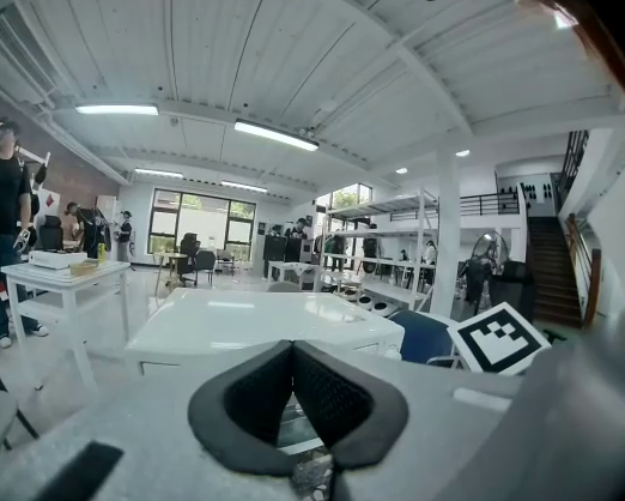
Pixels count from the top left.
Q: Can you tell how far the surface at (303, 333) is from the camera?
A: around 9.7 in
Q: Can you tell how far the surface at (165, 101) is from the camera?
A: around 59.5 in
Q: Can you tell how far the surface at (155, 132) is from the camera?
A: around 85.6 in
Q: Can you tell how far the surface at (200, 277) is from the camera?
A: around 153.5 in
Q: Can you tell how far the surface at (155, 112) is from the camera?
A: around 52.6 in
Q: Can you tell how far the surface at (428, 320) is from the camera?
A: around 26.7 in
